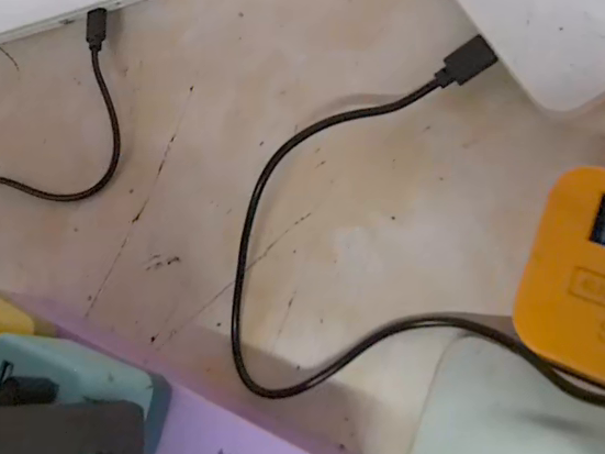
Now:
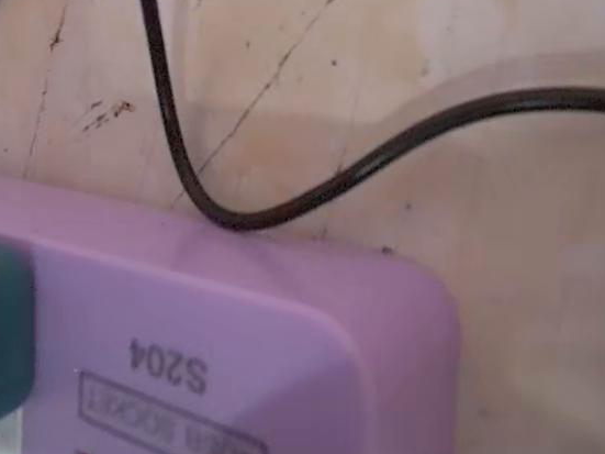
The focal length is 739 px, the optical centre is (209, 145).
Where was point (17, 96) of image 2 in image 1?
[103, 244]
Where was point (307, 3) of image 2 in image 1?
[283, 222]
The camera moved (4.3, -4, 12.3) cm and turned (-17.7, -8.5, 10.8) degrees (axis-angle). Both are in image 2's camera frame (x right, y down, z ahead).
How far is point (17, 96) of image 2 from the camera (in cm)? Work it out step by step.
In image 1: (103, 244)
Lens distortion: small, but non-square pixels can throw off triangulation
Estimated depth: about 16.3 cm
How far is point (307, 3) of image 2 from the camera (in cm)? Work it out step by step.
In image 1: (283, 222)
Lens distortion: small, but non-square pixels can throw off triangulation
Estimated depth: about 11.7 cm
